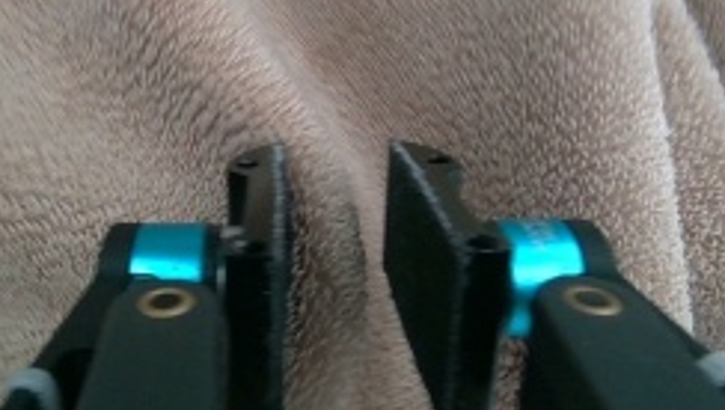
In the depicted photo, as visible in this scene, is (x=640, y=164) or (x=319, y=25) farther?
(x=319, y=25)

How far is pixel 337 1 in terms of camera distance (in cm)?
16.1

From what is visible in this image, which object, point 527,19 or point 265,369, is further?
point 527,19

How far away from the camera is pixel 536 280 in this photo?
0.262 ft

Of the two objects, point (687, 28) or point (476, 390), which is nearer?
point (476, 390)

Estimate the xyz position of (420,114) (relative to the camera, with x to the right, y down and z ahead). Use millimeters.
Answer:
(12, -20, 143)

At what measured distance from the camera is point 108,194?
11.3 cm

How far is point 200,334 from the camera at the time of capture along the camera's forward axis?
0.207 feet

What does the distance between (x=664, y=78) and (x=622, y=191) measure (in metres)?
0.060

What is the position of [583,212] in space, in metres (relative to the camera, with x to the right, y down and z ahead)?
(0.039, 0.001, 0.123)

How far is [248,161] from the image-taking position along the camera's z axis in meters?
0.097

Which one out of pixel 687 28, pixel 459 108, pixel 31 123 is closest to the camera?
pixel 31 123

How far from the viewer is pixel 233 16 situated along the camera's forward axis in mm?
131

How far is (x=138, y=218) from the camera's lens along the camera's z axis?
112 mm

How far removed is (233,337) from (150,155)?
0.184ft

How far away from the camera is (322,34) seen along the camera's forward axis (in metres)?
0.158

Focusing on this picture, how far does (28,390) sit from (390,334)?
0.218ft

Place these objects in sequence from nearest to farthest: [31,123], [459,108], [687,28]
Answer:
[31,123]
[459,108]
[687,28]

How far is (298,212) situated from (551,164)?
5.0cm

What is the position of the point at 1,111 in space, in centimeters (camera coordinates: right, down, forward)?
(-7.1, -1.8, 11.9)

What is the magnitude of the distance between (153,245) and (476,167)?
76mm

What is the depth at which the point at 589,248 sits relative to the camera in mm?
83
